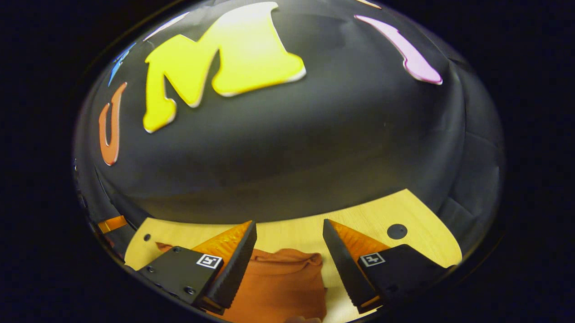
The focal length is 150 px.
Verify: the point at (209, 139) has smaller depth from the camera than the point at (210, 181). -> yes
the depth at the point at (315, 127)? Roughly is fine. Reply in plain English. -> Looks like 24 cm.
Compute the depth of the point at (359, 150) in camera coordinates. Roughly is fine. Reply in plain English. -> The camera is 27 cm from the point at (359, 150).
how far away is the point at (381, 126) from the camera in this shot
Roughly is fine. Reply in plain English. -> That's 25 cm.
